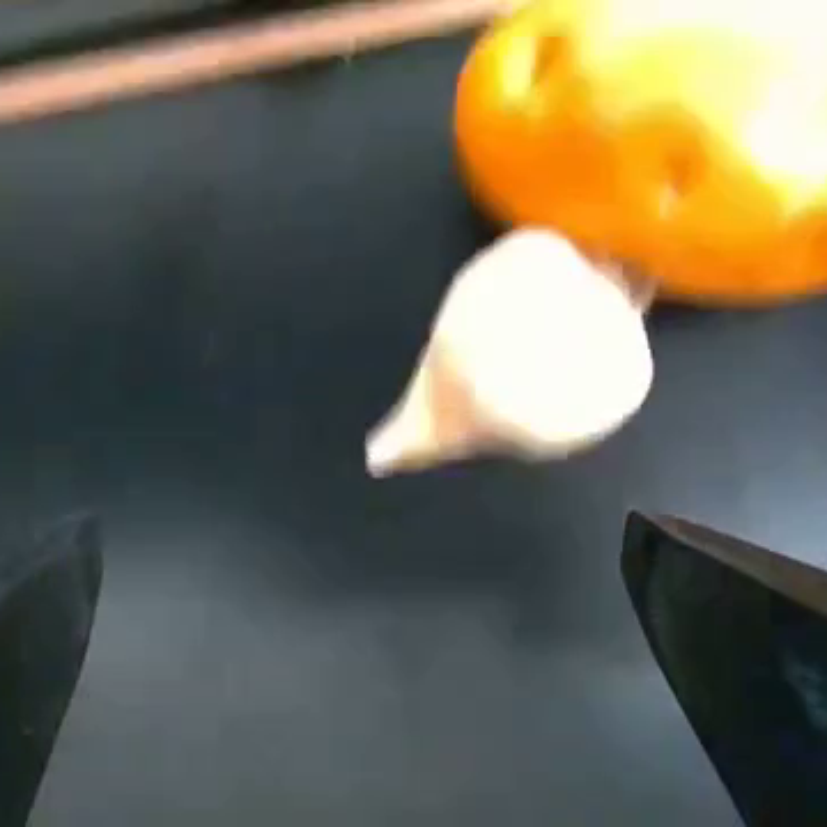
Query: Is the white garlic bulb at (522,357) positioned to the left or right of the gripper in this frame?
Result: right
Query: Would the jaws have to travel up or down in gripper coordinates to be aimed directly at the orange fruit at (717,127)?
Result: up
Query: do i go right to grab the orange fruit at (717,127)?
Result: yes
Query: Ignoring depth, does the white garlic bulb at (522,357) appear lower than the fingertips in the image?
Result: no
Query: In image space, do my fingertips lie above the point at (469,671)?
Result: yes
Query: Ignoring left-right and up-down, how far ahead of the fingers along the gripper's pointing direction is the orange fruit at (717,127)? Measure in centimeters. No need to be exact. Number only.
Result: 4
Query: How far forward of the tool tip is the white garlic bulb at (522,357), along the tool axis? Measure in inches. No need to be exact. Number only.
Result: 2
